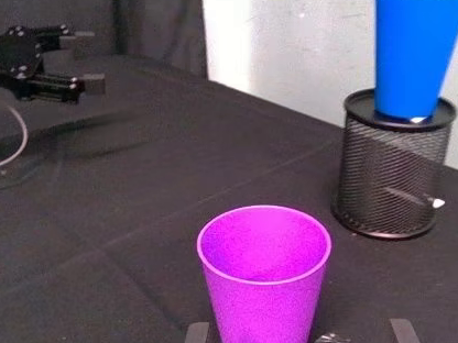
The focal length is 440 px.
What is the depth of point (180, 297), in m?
0.291
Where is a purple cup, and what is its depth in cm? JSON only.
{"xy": [264, 254], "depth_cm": 25.3}
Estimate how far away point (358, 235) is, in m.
0.354
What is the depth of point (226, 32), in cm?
111.3
